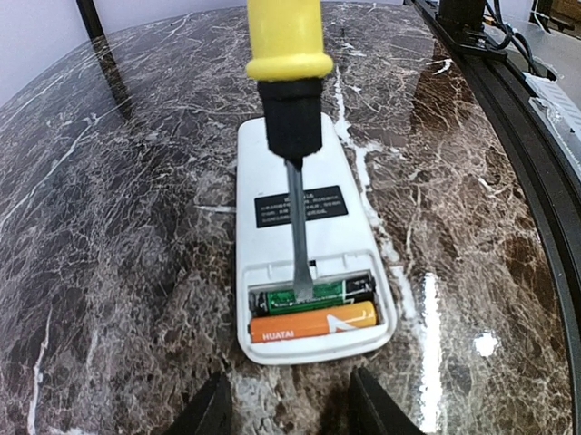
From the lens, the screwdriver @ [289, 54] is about 5.5 cm away.
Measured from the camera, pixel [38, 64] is 46.9 cm away.
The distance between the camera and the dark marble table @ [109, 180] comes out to 18.2 cm.
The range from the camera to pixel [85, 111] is 26.3 cm.
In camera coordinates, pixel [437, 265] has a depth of 12.2 cm.
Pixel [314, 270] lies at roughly 11.1 cm from the camera.
